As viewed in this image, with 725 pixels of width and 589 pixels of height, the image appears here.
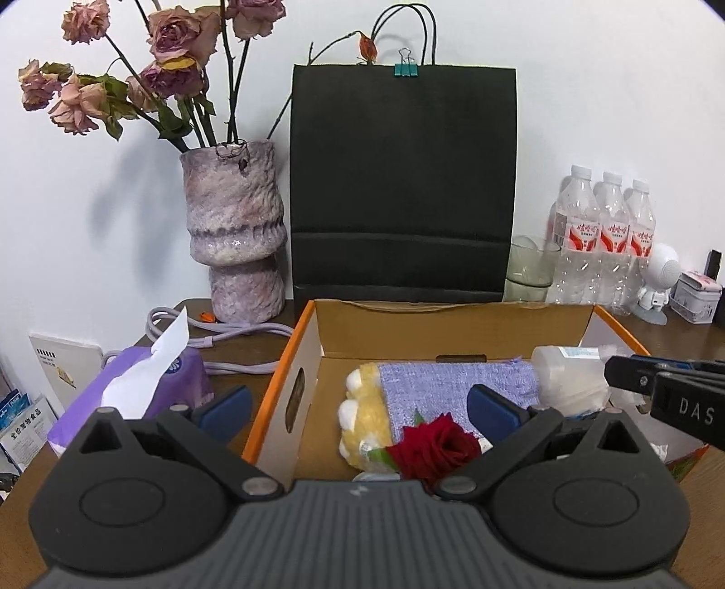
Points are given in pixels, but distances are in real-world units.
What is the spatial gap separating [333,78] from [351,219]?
0.540ft

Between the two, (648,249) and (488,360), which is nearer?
(488,360)

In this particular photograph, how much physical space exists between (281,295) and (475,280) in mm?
259

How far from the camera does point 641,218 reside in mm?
376

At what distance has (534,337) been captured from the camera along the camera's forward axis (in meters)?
0.343

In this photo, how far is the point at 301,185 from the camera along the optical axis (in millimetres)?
352

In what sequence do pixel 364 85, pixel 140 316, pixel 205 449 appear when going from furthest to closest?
pixel 140 316, pixel 364 85, pixel 205 449

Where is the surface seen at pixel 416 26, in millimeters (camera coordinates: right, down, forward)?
(77, -380, 343)

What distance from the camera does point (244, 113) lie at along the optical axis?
0.416m

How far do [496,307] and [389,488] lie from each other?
0.998 ft

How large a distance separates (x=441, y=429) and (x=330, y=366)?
198 mm

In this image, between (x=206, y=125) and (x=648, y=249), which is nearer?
(x=206, y=125)

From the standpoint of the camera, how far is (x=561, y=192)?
1.346 feet

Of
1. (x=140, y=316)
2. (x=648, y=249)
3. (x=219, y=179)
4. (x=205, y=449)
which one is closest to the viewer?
(x=205, y=449)

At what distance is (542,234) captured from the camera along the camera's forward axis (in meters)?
0.456

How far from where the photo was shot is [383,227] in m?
0.368

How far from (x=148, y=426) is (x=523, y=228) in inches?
20.03

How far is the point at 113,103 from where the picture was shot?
0.829 ft

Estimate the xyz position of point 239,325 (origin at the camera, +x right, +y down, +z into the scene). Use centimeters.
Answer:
(-15.7, 2.8, 42.2)

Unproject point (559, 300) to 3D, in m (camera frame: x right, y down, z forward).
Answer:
(0.297, -0.006, 0.443)

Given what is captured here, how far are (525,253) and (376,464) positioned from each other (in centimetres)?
33.9

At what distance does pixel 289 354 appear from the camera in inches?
10.02

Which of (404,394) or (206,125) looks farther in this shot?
(206,125)
